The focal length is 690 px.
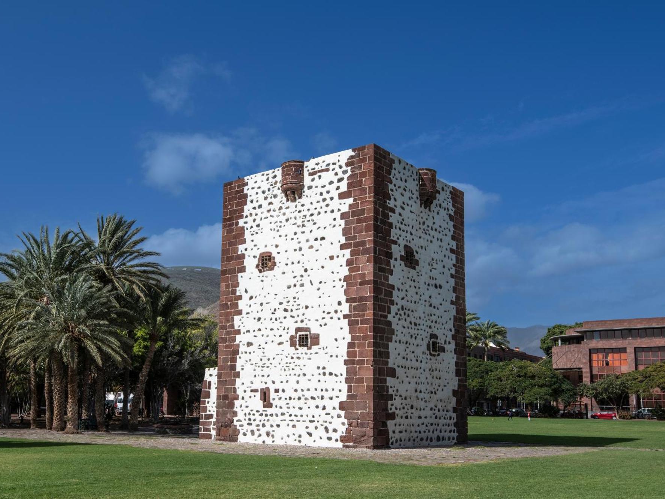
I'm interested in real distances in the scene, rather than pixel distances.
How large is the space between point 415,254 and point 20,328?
66.1ft

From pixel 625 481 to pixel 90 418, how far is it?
32.1 m

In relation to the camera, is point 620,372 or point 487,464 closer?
point 487,464

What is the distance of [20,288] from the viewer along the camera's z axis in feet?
106

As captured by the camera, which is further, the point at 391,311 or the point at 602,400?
the point at 602,400

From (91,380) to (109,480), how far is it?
3480 centimetres

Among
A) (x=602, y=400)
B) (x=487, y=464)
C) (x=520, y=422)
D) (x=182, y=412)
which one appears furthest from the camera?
(x=602, y=400)

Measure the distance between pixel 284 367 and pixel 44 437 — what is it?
40.7 ft

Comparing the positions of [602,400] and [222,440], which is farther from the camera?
[602,400]

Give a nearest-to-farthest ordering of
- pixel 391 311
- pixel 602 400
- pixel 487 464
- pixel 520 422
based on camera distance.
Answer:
1. pixel 487 464
2. pixel 391 311
3. pixel 520 422
4. pixel 602 400

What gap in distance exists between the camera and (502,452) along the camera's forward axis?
1778 cm

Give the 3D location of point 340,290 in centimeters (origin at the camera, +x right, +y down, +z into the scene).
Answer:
(22, 117, 1961)

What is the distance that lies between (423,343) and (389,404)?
9.04 feet

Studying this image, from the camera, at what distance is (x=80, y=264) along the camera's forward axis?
3381 cm

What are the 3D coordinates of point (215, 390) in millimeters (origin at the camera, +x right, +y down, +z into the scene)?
(-3888, 4698, 22940)

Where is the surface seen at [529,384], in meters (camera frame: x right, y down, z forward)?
(18.18, 12.45, 63.35)

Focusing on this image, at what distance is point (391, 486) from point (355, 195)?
11109 mm

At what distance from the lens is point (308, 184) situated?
69.2ft

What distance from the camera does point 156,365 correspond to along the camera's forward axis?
1683 inches

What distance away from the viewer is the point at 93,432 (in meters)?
32.0

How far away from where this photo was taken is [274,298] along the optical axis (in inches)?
833

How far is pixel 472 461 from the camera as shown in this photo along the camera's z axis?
583 inches

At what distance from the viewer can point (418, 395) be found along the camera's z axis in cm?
2033
